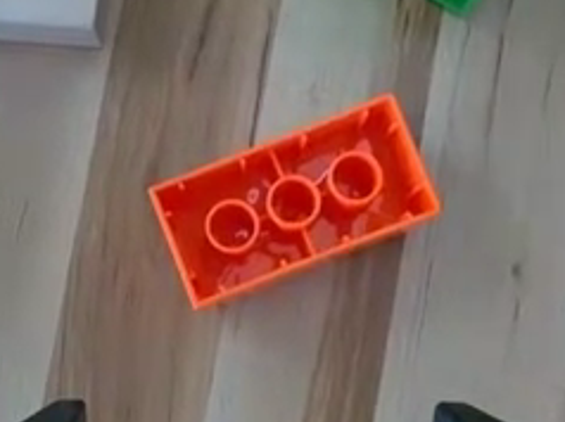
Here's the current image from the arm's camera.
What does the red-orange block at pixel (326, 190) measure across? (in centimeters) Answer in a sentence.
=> The breadth of the red-orange block at pixel (326, 190) is about 3.1 centimeters.
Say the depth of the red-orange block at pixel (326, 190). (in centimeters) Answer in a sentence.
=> Relative to the camera, the red-orange block at pixel (326, 190) sits at a depth of 18.9 centimeters.
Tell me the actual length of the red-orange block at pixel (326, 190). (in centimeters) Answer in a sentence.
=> The real-world length of the red-orange block at pixel (326, 190) comes to approximately 6.4 centimeters.
